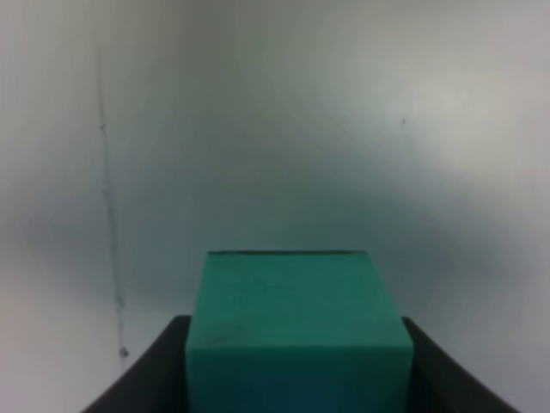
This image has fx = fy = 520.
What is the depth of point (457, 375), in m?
0.094
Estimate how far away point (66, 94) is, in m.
0.121
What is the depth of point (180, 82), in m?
0.119
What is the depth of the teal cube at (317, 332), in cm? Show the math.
Physical span ≈ 4.2 cm
Endpoints: (190, 332), (406, 332)
Apparent span = 406 − 190 = 216 px
Depth = focal length × physical span / apparent span = 520 × 4.2 / 216 = 10.1 cm
